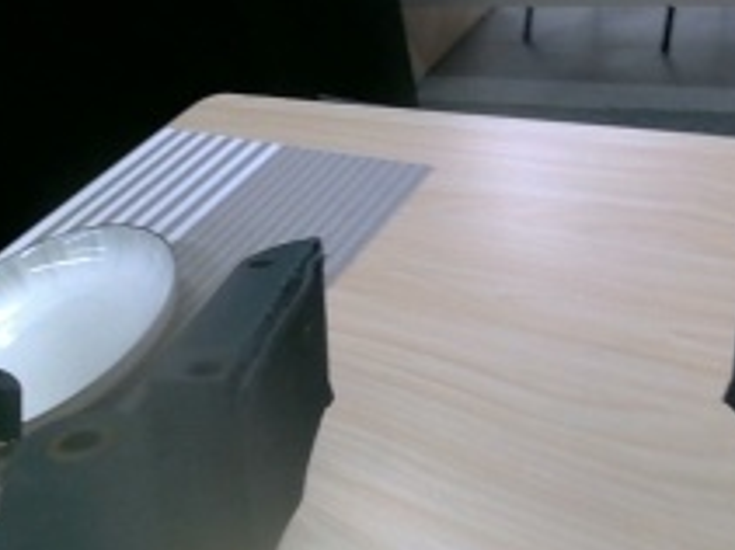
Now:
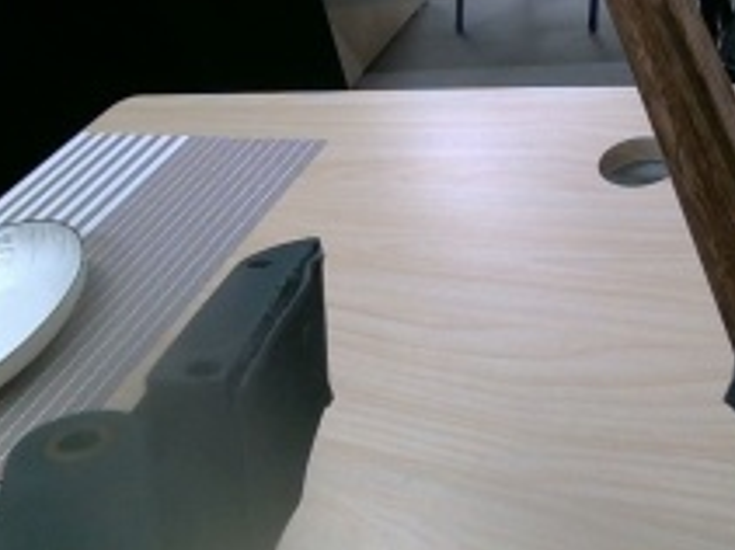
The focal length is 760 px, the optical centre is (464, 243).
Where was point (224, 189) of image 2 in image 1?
[321, 209]
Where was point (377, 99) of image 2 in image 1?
[486, 125]
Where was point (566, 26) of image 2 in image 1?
[636, 44]
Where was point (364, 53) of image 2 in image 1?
[428, 56]
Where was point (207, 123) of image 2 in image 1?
[300, 132]
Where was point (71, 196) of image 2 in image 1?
[153, 200]
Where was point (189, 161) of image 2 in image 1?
[282, 173]
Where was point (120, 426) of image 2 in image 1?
on the gripper
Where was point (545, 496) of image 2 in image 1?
out of view
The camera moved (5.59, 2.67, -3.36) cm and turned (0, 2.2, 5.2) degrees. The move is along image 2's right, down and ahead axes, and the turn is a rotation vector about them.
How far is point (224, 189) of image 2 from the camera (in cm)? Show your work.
Same point in image 1: (321, 209)
Lens distortion: small
With the camera's turn undone = (321, 209) rotated by (0, -2.2, -5.2) degrees = (288, 223)
Shift in x = 288 - 224 = 64 px
Pixels from centre = 288 - 464 = -176 px
Depth = (focal length * move right - pixels from centre * move ahead) / shift = (760 * 5.59 - (-176) * (-3.36)) / 64 = (4248.4 - 591.36) / 64 = 3657.04 / 64 = 57.1 cm
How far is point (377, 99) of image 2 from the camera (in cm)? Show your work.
Same point in image 1: (486, 125)
Lens distortion: small
With the camera's turn undone = (486, 125) rotated by (0, -2.2, -5.2) degrees = (446, 125)
Shift in x = 446 - 377 = 69 px
Pixels from centre = 446 - 464 = -18 px
Depth = (focal length * move right - pixels from centre * move ahead) / shift = (760 * 5.59 - (-18) * (-3.36)) / 69 = (4248.4 - 60.48) / 69 = 4187.92 / 69 = 60.7 cm
